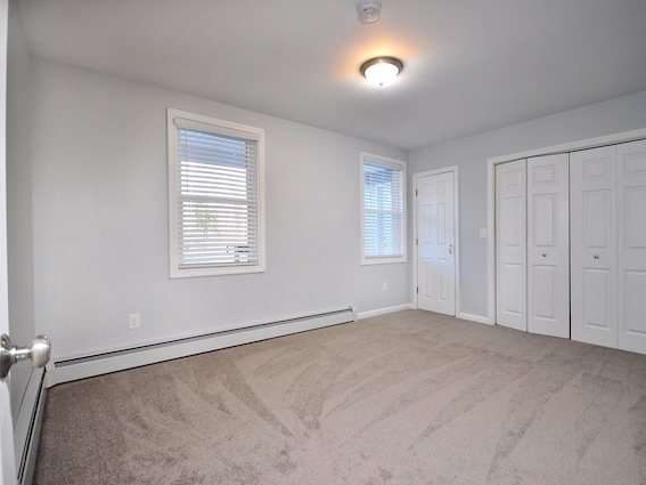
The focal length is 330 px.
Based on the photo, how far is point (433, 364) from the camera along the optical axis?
2.93m

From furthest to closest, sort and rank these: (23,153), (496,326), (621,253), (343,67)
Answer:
(496,326) > (621,253) > (343,67) > (23,153)

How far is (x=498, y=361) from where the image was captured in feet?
9.89

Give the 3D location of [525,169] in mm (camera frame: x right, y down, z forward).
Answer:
(2505, -899, 4024)

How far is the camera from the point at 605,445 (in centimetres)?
179

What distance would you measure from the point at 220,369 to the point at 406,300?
10.8 ft

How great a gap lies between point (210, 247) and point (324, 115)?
1.96 meters

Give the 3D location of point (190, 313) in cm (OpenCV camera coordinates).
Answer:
(-130, 69, 324)

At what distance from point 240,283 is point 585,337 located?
3.81 m

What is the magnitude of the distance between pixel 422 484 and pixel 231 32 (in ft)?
9.50

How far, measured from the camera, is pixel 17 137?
6.72 feet

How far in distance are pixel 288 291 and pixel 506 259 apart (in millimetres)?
2827

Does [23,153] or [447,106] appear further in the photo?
[447,106]

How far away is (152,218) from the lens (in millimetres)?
3032

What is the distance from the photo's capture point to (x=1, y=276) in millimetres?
621

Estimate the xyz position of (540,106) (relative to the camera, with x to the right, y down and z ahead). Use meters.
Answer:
(2.34, -1.46, 3.51)

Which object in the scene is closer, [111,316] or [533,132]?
[111,316]

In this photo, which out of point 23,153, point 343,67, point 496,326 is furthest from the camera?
point 496,326

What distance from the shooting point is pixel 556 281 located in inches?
149

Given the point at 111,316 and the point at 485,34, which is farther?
the point at 111,316

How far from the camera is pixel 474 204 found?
4.48m

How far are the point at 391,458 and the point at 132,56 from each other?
3.28 m

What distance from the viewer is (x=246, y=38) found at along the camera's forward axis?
2337 mm
